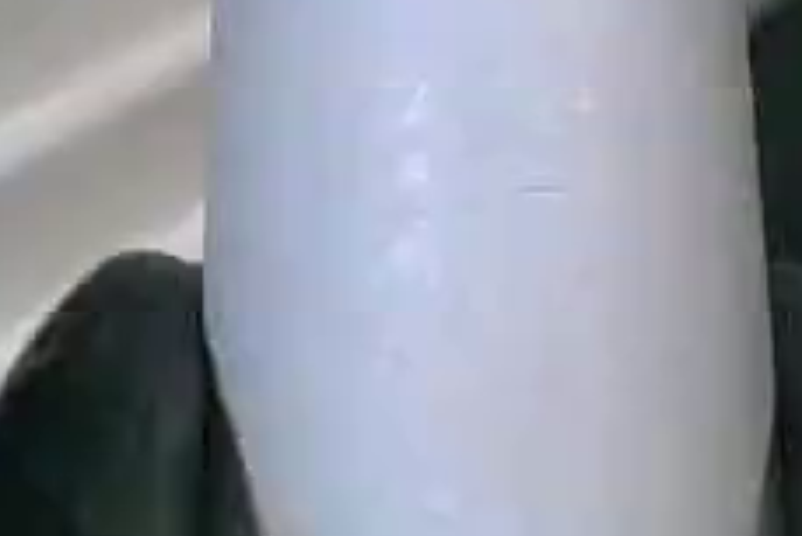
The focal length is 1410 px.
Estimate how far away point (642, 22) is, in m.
0.090
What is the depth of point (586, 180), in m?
0.087
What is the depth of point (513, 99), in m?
0.087
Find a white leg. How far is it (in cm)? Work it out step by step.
Position in the image: (478, 169)
Endpoints: (208, 199), (758, 199)
Size in pixels = 758 - 208 = 550 px
True size: about 3.7 cm
Distance from the camera = focal length * true size / size in pixels = 1410 * 3.7 / 550 = 9.5 cm
